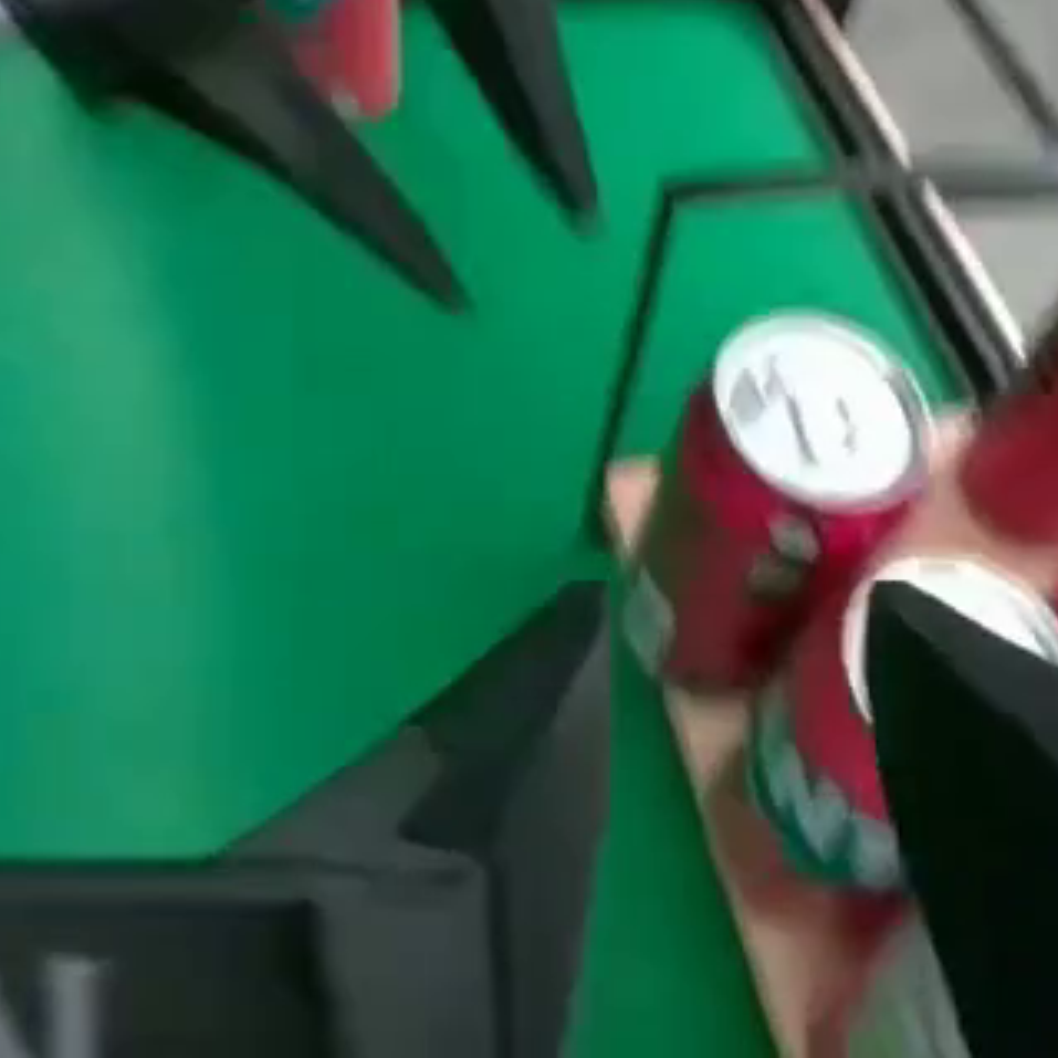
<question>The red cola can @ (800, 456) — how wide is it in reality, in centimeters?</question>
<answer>5.4 cm</answer>
